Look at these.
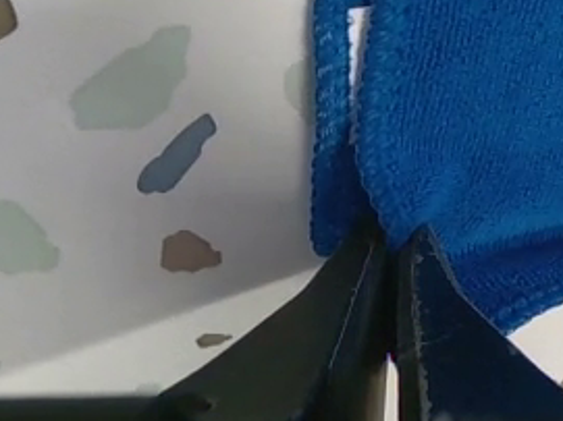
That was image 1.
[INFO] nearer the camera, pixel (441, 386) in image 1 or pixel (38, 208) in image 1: pixel (441, 386) in image 1
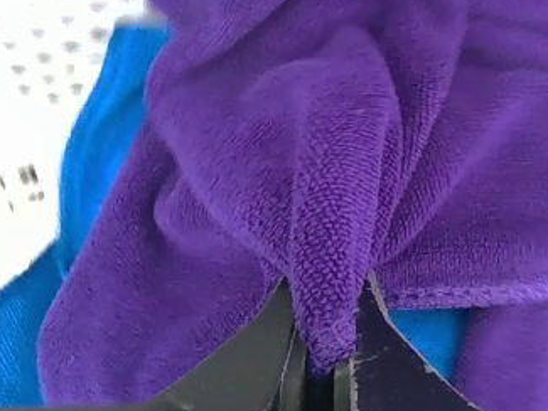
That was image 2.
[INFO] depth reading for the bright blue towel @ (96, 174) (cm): 21.6
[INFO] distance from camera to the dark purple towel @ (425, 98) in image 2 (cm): 15.2
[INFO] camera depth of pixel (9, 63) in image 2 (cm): 28.1
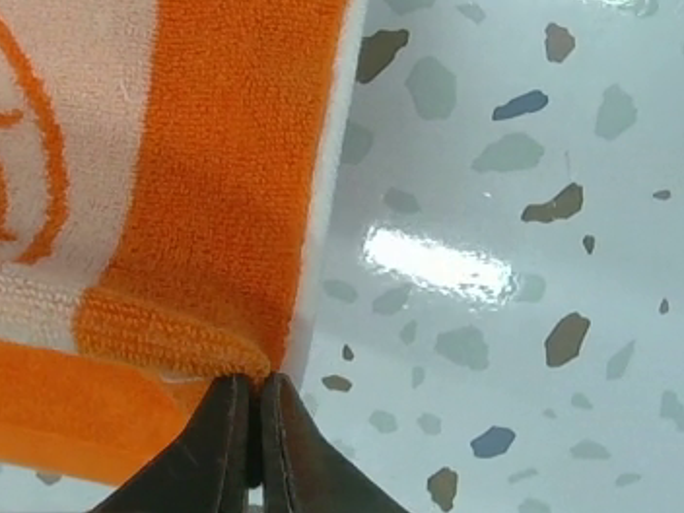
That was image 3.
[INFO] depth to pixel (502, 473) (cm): 28.1
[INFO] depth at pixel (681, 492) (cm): 28.5
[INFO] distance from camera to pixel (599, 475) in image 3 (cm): 28.1
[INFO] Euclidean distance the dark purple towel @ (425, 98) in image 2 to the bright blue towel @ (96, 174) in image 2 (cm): 11.2
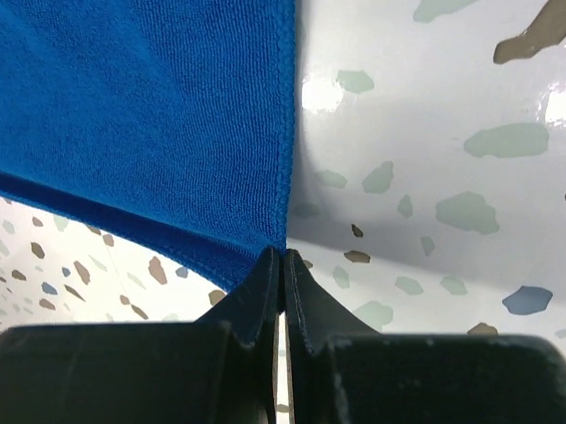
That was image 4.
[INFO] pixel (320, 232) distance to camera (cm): 15.6
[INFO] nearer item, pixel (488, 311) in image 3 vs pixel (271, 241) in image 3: pixel (271, 241) in image 3
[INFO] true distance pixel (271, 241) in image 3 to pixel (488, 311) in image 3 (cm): 10.7
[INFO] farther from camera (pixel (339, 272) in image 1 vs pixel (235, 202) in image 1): pixel (235, 202) in image 1
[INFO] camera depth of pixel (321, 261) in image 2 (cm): 11.2
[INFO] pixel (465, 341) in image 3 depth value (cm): 26.2
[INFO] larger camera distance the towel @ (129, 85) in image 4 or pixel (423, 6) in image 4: towel @ (129, 85) in image 4
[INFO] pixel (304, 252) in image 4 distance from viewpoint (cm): 16.5
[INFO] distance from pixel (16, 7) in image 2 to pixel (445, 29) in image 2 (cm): 18.9
